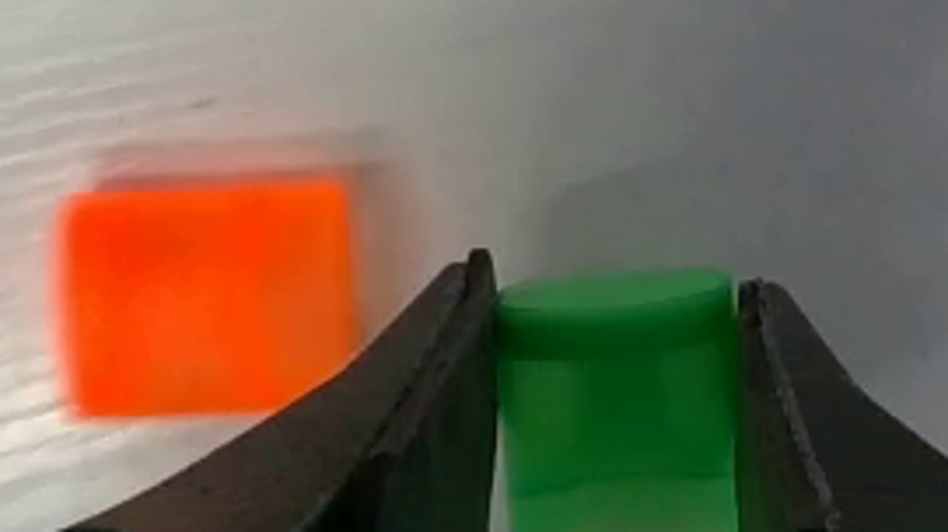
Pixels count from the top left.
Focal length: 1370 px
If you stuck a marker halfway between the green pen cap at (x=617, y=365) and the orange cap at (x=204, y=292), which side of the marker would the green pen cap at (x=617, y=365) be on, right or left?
right

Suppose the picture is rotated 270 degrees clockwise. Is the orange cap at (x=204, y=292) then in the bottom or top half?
bottom

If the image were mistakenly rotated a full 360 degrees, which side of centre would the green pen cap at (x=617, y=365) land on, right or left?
right

